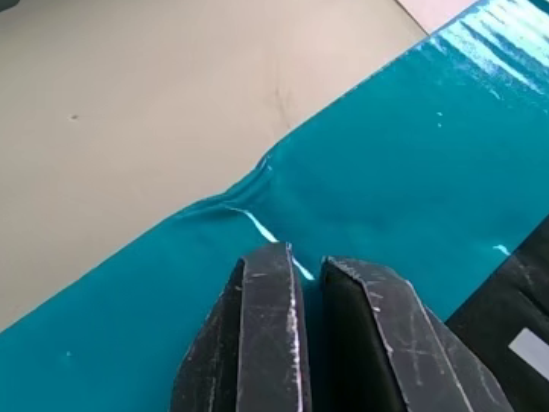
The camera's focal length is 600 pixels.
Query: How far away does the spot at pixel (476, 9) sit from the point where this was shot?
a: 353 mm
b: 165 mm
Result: b
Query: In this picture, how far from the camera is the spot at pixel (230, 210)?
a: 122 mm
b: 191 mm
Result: a
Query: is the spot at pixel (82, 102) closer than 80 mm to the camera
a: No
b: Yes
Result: a
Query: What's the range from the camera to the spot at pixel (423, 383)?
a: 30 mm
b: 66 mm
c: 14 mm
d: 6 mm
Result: b
